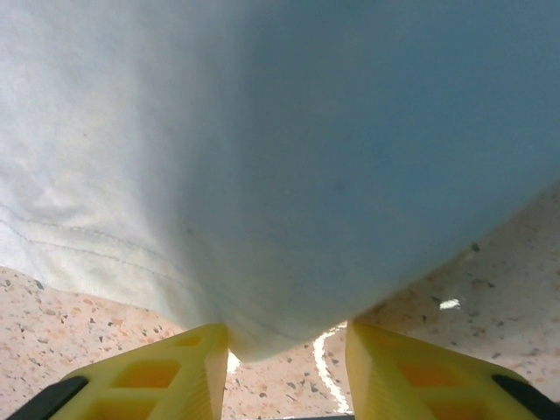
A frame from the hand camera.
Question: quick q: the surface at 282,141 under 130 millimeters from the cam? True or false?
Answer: true

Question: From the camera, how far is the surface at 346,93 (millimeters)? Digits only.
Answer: 64

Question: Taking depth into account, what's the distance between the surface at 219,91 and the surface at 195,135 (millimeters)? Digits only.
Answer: 11

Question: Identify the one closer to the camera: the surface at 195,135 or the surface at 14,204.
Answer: surface at 195,135

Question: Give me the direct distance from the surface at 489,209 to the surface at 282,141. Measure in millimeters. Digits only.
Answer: 45

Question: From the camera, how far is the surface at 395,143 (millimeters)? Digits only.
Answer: 67

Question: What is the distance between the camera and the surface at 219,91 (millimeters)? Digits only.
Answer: 69

